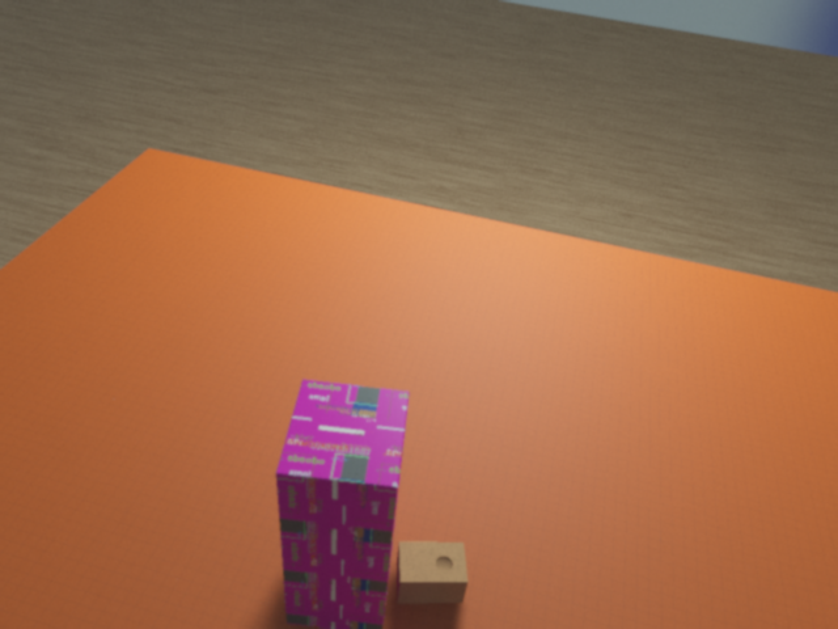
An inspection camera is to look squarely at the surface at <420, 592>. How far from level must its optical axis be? 0°.
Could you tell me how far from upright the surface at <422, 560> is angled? 90°.
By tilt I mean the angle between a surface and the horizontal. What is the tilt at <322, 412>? 0°.
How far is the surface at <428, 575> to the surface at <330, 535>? 15 cm.
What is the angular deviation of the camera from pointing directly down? 50°.
